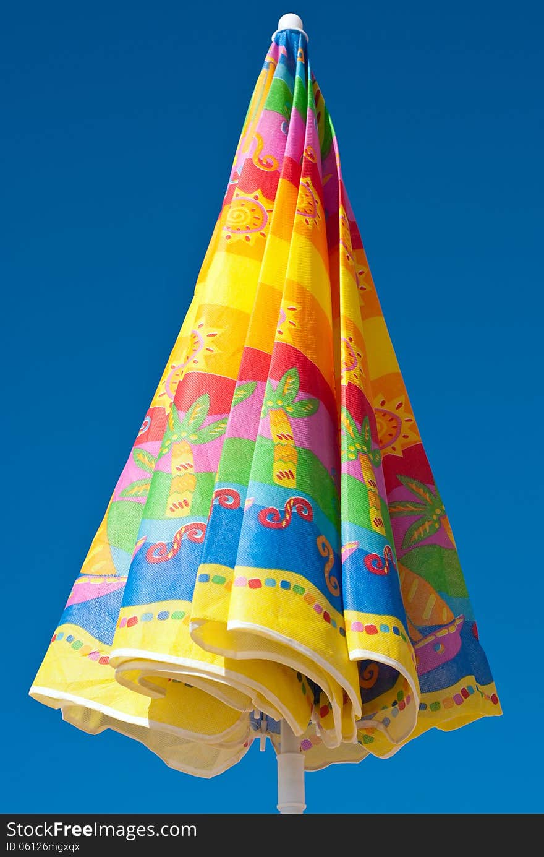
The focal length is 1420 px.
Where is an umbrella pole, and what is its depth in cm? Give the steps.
Pixel: (290, 773)
Edges: (285, 721), (292, 814)
Span in pixels = √((292 - 285)² + (814 - 721)²) = 93 px
Physical span ≈ 12.8 cm
Depth = focal length × physical span / span in pixels = 1420 × 12.8 / 93 = 195.4 cm
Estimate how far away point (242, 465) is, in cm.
178.7
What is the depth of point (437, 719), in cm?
191.5
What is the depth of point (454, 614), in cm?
197.8
